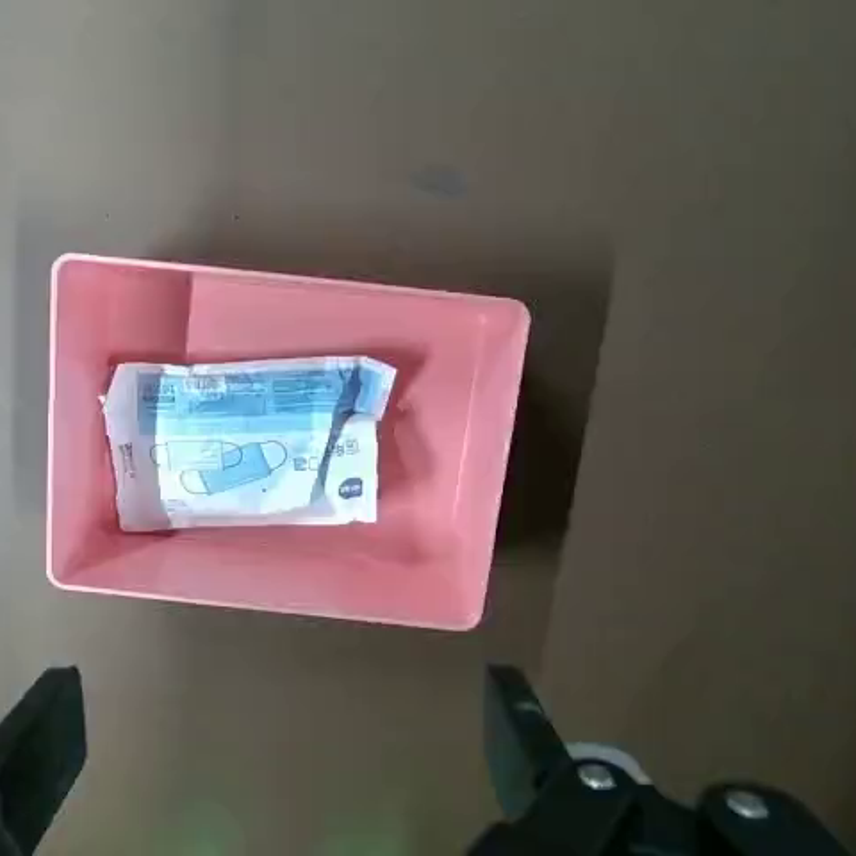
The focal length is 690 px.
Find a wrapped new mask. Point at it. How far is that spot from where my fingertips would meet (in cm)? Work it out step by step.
Where the fingertips would meet: pixel (289, 673), depth ≈ 15.6 cm
Wrapped new mask: pixel (248, 446), depth ≈ 55.7 cm
Forward = object depth - fingertip depth = 55.7 - 15.6 = 40.1 cm
Right of the fingertips ≈ -5.4 cm
Down from the fingertips ≈ -4.2 cm
Straight-line distance = √(forward² + right² + down²) = √(40.1² + (-5.4)² + (-4.2)²) = 40.7 cm
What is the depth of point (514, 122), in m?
0.524
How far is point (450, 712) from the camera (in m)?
0.631
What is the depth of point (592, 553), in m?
0.595
